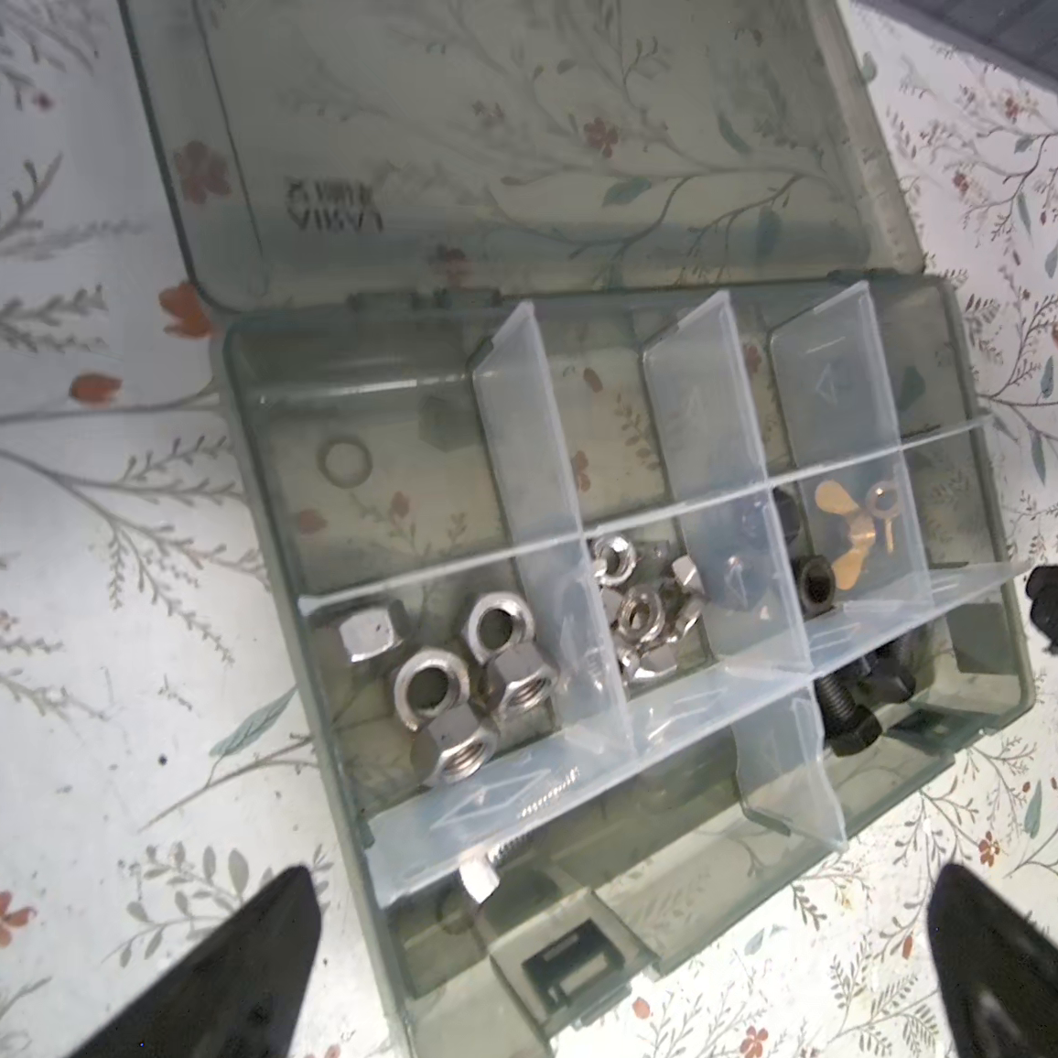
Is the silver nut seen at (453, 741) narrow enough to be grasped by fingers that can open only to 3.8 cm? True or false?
true
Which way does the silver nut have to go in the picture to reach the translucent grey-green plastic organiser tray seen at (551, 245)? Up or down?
up
